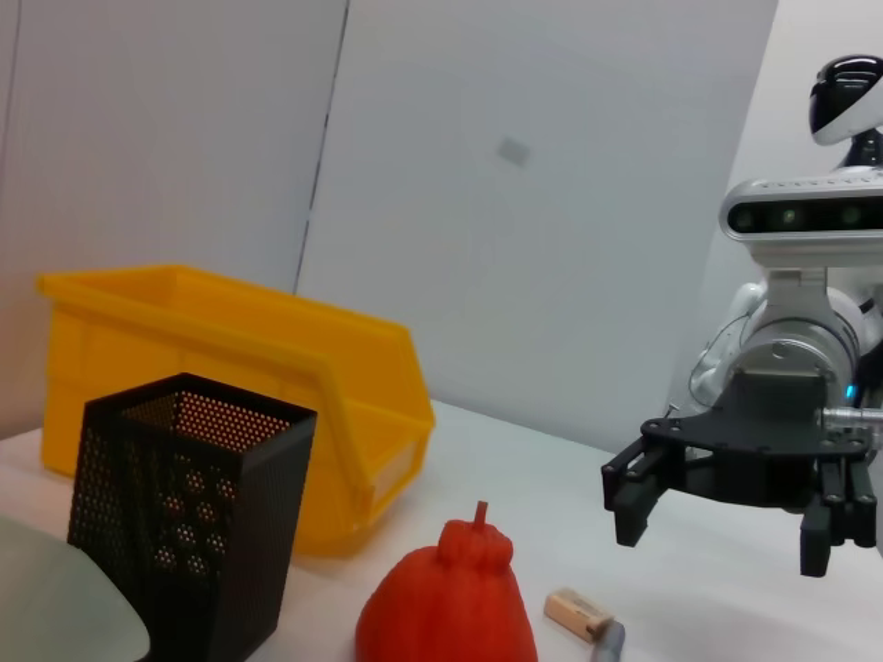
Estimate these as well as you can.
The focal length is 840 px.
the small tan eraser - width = 0.8 inches.
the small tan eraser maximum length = 1.3 inches.
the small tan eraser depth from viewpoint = 18.1 inches.
